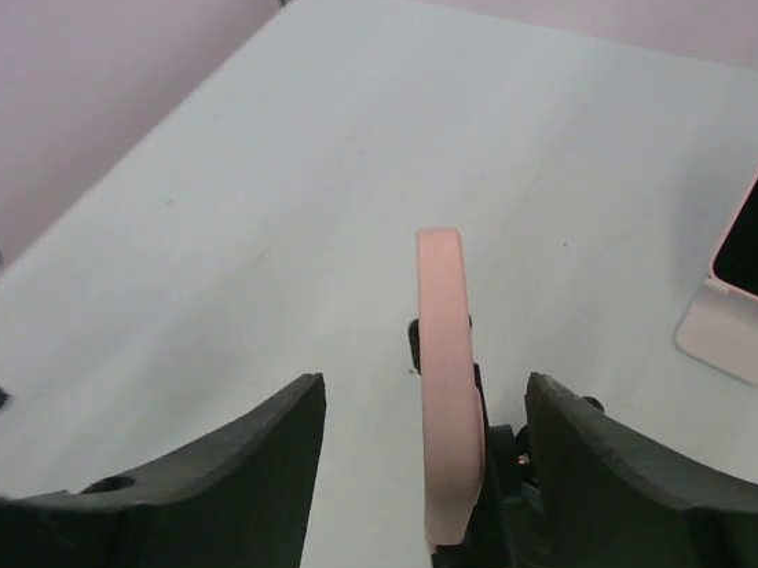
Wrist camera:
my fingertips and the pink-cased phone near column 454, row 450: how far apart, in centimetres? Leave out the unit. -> 3.7
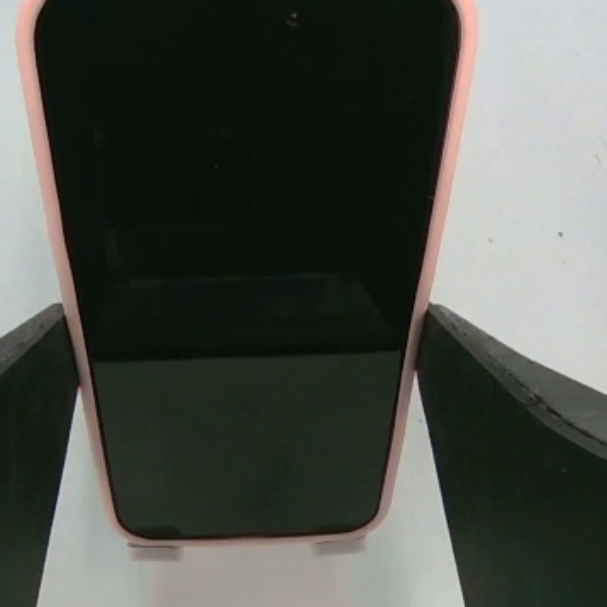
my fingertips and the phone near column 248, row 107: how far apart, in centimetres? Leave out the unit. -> 5.3
